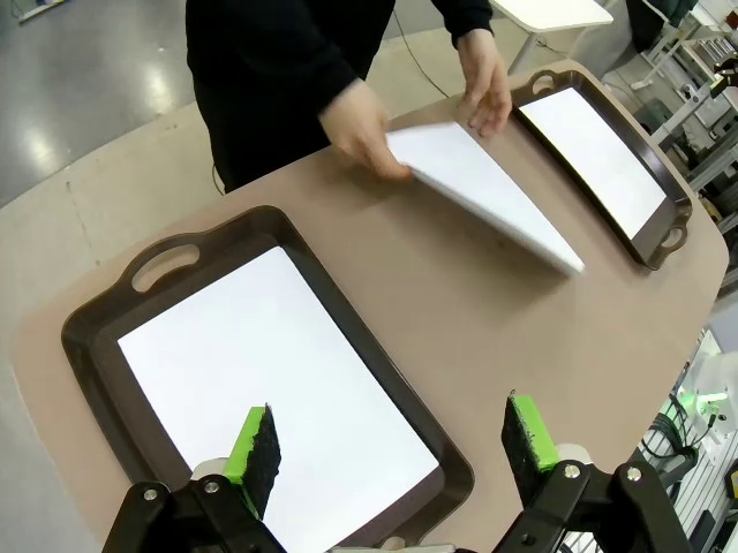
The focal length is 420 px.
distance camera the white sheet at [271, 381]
Along the camera's viewing axis, the white sheet at [271, 381] is 41 cm out.
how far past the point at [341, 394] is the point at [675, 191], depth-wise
The extra depth of the point at [675, 191] over the point at [341, 394] is 25 cm.
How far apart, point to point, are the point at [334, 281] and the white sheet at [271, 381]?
The straight-line distance between the point at [334, 281] and the white sheet at [271, 381] is 13 cm.
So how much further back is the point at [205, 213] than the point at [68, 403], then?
The front-to-back separation from the point at [68, 403] back to the point at [205, 213] is 11 cm.
